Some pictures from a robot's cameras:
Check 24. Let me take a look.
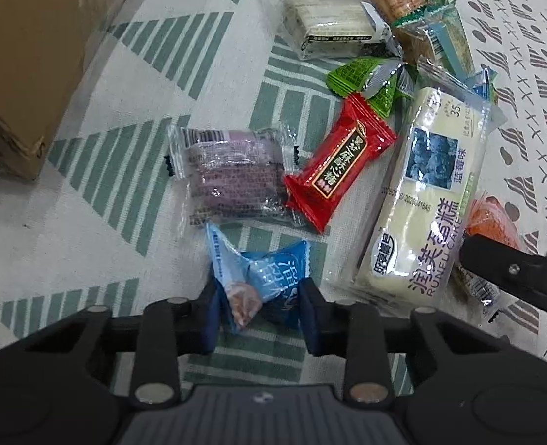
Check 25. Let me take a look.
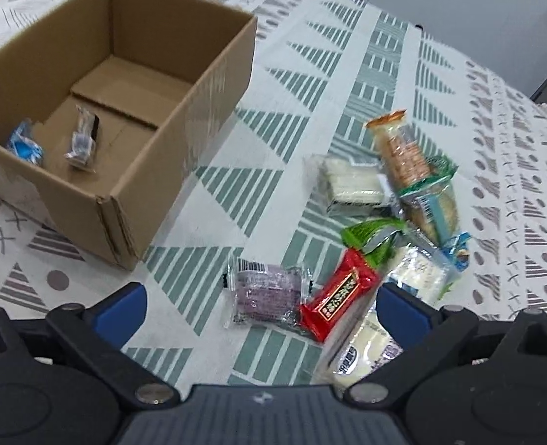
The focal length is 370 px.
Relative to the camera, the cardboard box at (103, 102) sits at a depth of 0.278 metres.
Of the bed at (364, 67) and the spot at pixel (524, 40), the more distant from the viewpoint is the spot at pixel (524, 40).
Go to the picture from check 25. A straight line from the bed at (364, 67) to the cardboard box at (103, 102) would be 0.325 metres long.
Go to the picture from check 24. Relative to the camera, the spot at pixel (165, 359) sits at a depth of 0.072 metres.
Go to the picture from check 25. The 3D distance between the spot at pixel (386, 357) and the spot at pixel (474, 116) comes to 0.392 metres.
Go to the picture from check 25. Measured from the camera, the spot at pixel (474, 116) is 0.451 metres away.
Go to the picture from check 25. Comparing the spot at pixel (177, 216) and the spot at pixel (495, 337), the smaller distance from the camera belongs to the spot at pixel (495, 337).
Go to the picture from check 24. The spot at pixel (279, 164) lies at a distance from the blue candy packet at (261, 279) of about 0.053 metres.
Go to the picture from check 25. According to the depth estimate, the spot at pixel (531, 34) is 1.110 metres from the camera.
